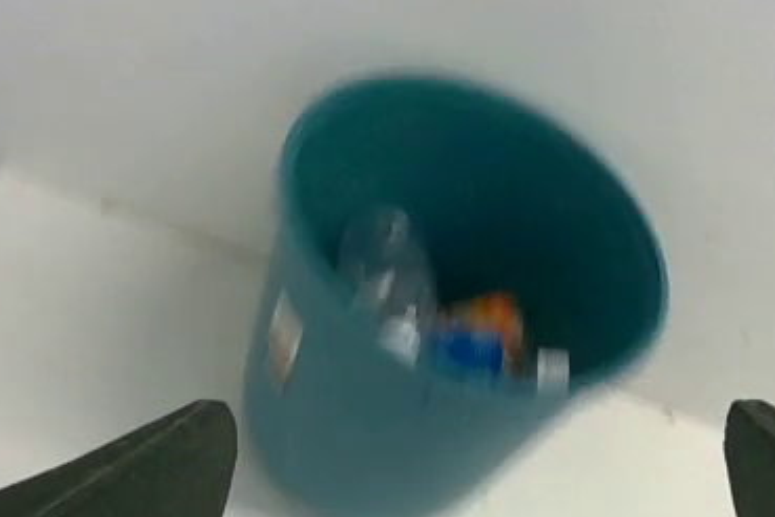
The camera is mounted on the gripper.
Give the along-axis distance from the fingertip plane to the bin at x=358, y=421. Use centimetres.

17.4 centimeters

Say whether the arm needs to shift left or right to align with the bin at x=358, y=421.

left

